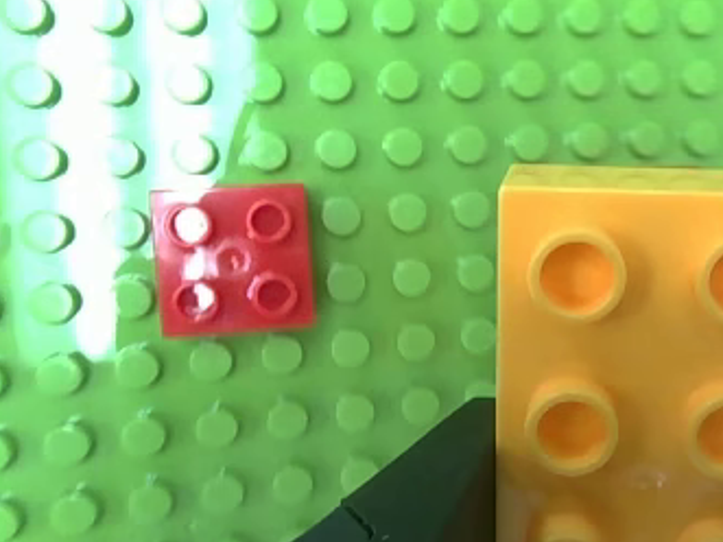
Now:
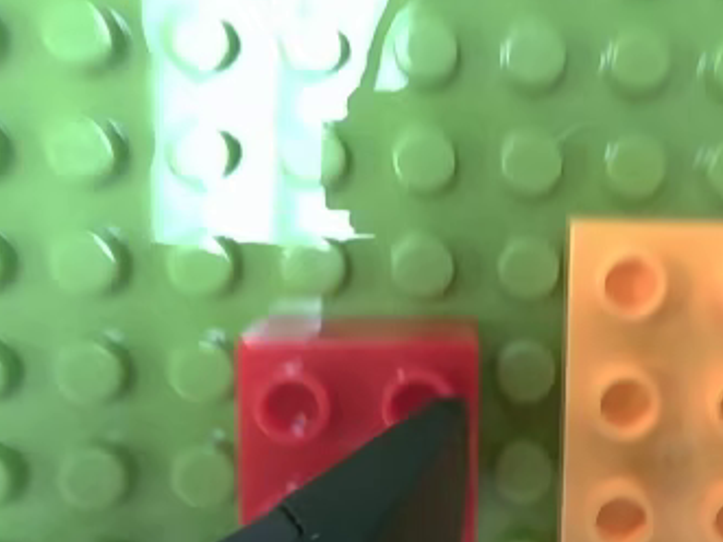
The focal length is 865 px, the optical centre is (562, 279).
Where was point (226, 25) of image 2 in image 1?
out of view
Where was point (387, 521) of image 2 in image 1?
on the gripper
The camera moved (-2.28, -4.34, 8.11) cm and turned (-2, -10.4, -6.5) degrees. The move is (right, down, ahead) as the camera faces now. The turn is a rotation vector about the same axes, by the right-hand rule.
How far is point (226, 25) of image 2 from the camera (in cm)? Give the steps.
In image 1: out of view, so can't triangulate
Estimated depth ~ 12.5 cm
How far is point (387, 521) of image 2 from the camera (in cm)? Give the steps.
In image 1: it moves with the camera, so can't triangulate
Estimated depth ~ 7.0 cm
